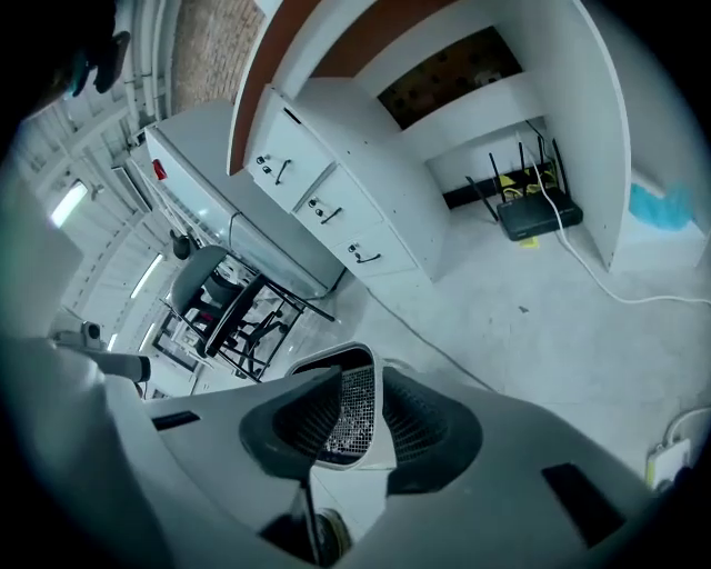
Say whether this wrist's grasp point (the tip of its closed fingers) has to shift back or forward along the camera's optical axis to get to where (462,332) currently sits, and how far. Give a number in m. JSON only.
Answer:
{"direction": "forward", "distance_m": 0.268}

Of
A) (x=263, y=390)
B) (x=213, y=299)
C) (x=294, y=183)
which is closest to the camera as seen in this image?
(x=263, y=390)

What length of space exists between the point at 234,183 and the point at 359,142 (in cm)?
71.8

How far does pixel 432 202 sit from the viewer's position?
605 millimetres

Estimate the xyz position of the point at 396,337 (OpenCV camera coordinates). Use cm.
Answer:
(11.8, 16.4, 51.3)

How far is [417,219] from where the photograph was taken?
1.653 ft

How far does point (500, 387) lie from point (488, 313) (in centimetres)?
17.9

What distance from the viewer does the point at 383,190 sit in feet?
1.338

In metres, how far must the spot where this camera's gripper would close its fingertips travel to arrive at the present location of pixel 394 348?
0.421

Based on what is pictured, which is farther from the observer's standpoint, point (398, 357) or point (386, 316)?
point (386, 316)

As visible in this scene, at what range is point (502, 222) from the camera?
44.2cm

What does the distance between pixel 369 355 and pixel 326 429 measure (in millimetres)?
195

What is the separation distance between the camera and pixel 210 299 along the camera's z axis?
3.019ft

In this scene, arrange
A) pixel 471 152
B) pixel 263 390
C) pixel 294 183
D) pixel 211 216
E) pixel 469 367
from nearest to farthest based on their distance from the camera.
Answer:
pixel 263 390 → pixel 469 367 → pixel 294 183 → pixel 471 152 → pixel 211 216

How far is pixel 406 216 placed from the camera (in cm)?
46.4

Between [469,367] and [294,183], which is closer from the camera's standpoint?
[469,367]

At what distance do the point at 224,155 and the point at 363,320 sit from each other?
1.118 metres

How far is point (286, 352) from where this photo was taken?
95.6 centimetres

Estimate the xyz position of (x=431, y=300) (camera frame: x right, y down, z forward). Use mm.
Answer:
(232, 47, 509)

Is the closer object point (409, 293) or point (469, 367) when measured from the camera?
point (469, 367)

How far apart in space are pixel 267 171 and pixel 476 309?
67.2cm

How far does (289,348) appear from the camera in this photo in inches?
37.76

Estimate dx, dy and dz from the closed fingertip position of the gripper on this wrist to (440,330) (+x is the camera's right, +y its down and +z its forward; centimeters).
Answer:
(22.9, 6.9, 31.7)

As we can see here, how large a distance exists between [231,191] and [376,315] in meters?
0.913

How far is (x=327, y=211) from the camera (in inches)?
18.96

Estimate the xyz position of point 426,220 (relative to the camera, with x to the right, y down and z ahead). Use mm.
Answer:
(236, -230, 544)

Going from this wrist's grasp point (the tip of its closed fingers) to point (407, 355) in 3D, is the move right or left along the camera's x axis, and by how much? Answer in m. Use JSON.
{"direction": "right", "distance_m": 0.143}
